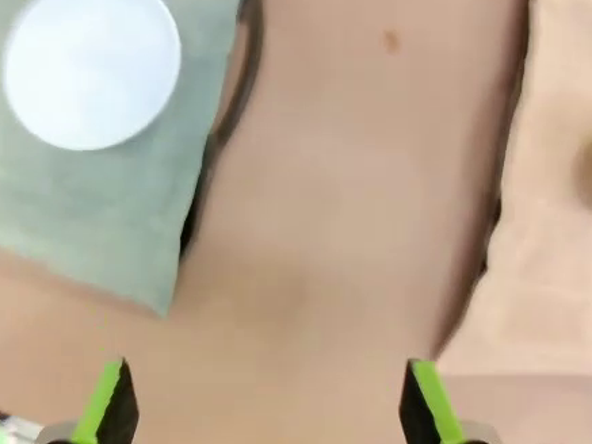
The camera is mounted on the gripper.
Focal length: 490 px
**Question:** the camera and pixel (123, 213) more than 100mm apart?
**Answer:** yep

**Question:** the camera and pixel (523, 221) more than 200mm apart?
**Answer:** yep

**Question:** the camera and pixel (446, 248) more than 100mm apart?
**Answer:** yep

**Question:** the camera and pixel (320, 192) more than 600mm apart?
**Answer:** nope

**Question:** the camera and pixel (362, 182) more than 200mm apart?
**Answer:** yep

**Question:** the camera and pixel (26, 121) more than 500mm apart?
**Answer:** nope

